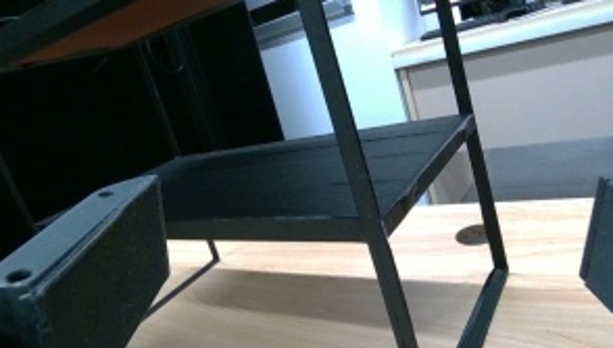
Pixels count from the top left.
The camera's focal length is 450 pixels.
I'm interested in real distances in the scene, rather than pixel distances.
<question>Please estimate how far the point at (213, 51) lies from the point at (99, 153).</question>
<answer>16.3 inches.</answer>
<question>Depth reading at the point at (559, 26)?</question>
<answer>41.0 inches.</answer>
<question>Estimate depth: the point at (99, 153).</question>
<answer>41.9 inches.</answer>
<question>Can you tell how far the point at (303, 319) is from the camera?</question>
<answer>17.1 inches.</answer>
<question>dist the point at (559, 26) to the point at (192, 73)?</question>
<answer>36.2 inches.</answer>
